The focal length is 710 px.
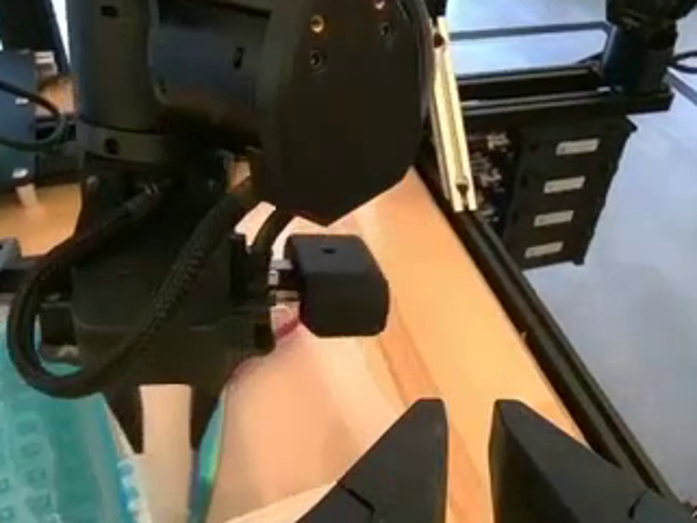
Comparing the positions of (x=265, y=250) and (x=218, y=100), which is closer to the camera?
(x=218, y=100)

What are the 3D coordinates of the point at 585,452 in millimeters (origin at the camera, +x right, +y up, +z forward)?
(28, -23, 81)

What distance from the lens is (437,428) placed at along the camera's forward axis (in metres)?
0.091

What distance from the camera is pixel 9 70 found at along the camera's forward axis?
642mm

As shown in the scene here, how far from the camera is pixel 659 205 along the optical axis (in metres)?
2.027

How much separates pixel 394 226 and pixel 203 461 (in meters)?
0.244

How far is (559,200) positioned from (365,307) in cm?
47.1

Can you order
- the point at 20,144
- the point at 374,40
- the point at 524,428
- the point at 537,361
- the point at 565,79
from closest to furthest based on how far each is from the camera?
the point at 524,428
the point at 374,40
the point at 537,361
the point at 20,144
the point at 565,79

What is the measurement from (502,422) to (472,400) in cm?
33.8

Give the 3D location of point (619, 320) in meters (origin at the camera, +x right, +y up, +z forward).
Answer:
(0.654, -0.141, 1.640)

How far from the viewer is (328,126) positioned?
207 mm

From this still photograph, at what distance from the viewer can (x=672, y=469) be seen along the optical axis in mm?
1315

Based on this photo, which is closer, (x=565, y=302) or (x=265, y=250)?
(x=265, y=250)

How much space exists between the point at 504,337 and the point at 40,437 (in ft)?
0.935

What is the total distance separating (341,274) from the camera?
30.5 cm

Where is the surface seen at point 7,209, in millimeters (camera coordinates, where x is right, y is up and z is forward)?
(-249, 37, 540)

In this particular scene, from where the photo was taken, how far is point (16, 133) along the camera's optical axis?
56.3 centimetres

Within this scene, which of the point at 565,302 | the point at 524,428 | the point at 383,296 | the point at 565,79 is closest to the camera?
the point at 524,428

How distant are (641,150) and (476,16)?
1.072 m

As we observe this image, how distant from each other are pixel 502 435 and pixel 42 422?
14.50 inches

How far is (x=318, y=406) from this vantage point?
41.2cm

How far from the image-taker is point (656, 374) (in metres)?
1.508

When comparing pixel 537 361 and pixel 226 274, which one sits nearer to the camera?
pixel 226 274
